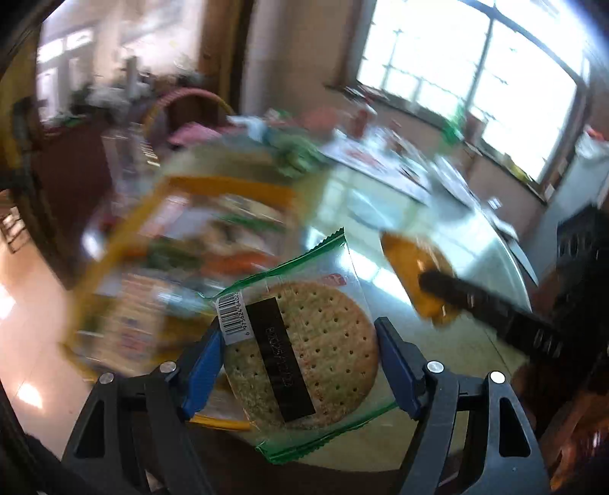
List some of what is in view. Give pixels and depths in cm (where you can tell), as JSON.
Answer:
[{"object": "round cracker", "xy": [301, 354], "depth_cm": 9.6}, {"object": "yellow box", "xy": [163, 273]}]

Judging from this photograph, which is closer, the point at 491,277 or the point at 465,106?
the point at 491,277

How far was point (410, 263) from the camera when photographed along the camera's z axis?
147mm

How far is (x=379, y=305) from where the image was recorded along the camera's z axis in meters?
0.299

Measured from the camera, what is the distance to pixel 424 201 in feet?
1.695

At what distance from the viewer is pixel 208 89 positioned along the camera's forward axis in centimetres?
115.6

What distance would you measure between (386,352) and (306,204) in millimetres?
349

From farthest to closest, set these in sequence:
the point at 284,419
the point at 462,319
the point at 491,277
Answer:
the point at 491,277 > the point at 462,319 > the point at 284,419

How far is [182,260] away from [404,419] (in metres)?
0.315

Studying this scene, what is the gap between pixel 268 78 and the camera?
1.464m

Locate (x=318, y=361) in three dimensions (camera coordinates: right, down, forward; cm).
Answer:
(0.7, 4.4, 9.4)

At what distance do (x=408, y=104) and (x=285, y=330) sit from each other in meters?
1.725

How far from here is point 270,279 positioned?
119mm

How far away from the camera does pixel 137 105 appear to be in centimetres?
78.9

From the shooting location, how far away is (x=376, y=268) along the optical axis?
0.342m

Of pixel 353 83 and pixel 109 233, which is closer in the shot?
pixel 109 233

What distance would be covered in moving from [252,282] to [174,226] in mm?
239

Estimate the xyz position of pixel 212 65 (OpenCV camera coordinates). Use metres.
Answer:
(-0.616, -1.336, 1.129)
